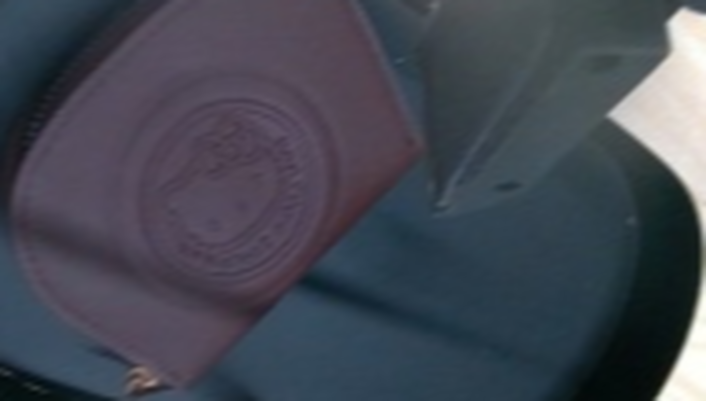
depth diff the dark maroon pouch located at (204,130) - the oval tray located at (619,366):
-15.7 centimeters.
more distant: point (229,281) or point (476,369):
Point (476,369).
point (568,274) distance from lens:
32.7 centimeters.
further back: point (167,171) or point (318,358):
Point (318,358).
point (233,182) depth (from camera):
19.7 centimeters.
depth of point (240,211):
20.0 centimeters.
